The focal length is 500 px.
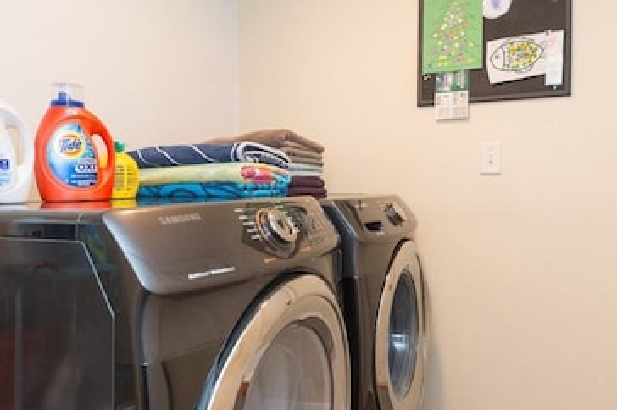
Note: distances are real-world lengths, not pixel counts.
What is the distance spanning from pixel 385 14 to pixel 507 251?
3.41 feet

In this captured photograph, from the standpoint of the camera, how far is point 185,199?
1297mm

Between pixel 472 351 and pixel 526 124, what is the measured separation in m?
0.87

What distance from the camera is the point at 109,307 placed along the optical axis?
667 millimetres

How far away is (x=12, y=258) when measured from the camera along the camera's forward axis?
76 cm

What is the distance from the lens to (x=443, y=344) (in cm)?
194

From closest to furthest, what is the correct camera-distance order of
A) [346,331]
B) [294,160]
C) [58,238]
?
[58,238], [346,331], [294,160]

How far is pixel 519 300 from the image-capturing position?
5.93ft

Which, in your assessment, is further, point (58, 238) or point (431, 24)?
point (431, 24)

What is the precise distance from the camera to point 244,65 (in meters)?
2.28

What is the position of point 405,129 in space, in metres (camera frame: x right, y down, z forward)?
(0.39, -0.30, 1.96)

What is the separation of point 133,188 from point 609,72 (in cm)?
156

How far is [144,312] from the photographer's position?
2.15 ft

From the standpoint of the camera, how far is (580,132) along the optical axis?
169 cm

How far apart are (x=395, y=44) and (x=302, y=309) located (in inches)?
54.3

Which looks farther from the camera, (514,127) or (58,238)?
(514,127)

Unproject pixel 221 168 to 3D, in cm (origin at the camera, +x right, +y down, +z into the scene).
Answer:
(-21, -9, 125)

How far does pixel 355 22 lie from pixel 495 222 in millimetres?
982

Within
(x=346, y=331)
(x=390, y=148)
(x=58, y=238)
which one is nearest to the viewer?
(x=58, y=238)

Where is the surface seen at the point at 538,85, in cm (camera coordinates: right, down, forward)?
(82, -42, 173)

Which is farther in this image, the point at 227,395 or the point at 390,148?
the point at 390,148

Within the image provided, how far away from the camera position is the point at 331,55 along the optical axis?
2.09 meters

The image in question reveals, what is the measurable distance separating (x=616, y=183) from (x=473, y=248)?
526mm
